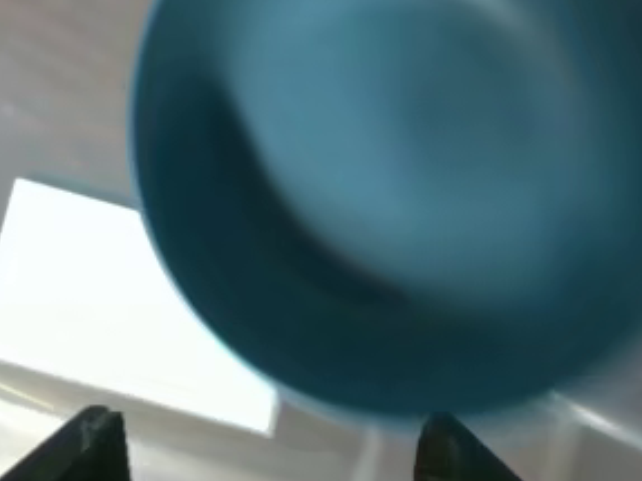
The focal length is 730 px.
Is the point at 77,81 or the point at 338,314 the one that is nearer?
the point at 338,314

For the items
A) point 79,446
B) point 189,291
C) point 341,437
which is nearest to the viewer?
point 79,446

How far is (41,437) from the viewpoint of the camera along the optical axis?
11.25 inches

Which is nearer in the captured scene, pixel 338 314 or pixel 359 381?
pixel 359 381

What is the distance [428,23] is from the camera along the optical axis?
26.5 centimetres

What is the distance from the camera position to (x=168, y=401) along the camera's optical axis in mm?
289

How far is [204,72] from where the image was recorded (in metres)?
0.236

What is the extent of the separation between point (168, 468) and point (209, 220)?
0.117 m

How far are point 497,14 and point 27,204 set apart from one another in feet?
0.633

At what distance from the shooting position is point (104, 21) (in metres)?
0.280

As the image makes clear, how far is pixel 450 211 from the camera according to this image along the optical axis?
27.1 cm

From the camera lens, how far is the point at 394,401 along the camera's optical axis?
215mm

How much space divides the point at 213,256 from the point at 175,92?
5.3 centimetres

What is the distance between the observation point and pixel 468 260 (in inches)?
10.63

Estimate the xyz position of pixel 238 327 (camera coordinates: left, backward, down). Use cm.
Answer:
(2.5, -21.9, 2.6)

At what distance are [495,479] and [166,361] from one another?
22.7cm

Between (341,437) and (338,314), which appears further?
(341,437)

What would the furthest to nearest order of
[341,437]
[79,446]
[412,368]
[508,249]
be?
[341,437], [508,249], [412,368], [79,446]

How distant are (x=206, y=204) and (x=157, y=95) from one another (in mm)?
44

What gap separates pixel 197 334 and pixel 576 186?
5.98 inches

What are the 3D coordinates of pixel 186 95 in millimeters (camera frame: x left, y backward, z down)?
(43, -226, -46)

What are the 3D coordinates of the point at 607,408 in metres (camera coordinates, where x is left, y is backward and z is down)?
(-0.116, -0.310, 0.068)

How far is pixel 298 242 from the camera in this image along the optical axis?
0.871ft
